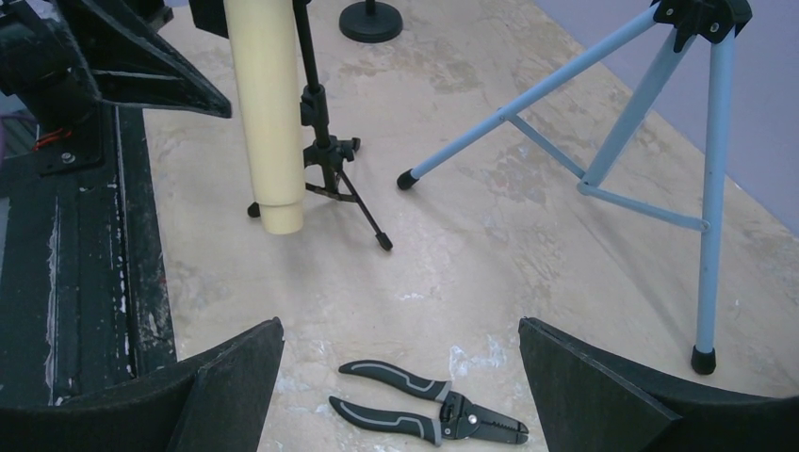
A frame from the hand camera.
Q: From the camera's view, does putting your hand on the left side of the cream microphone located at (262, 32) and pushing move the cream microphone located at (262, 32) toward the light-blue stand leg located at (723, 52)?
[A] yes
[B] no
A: A
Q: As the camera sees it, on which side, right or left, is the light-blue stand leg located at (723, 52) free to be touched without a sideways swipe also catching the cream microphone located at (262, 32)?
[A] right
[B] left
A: A
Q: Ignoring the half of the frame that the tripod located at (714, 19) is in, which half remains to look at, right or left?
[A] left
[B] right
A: A
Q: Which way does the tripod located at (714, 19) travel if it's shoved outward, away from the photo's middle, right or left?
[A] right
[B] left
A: A
